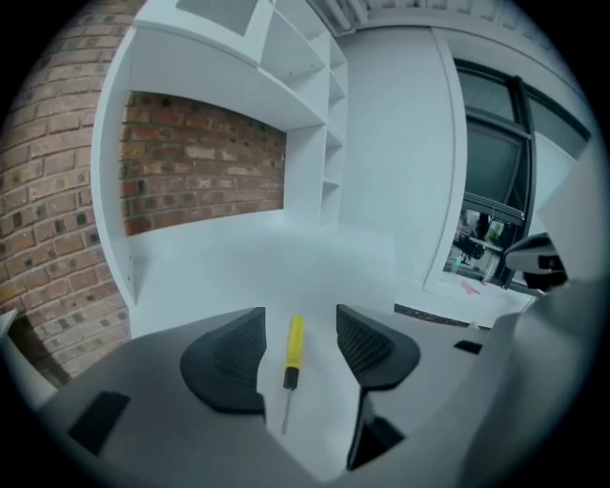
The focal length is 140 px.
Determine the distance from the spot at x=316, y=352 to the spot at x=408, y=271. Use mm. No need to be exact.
1176
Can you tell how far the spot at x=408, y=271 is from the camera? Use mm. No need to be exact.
988
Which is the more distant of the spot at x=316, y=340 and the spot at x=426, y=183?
spot at x=426, y=183
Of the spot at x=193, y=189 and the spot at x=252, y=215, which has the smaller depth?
spot at x=193, y=189
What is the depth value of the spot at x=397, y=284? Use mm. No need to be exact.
1032
